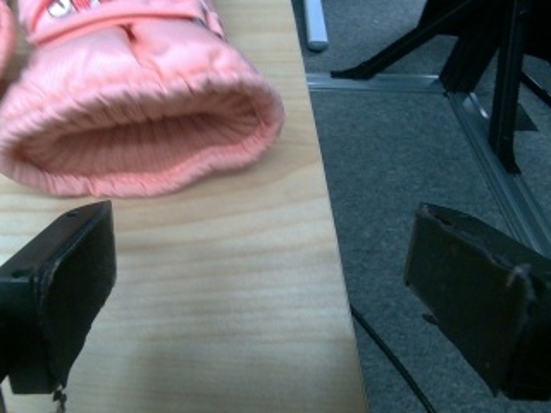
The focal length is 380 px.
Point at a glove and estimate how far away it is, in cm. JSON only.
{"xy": [142, 107], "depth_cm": 11.5}
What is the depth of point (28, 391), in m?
0.07
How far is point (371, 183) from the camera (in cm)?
93.5
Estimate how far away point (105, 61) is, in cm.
11.5
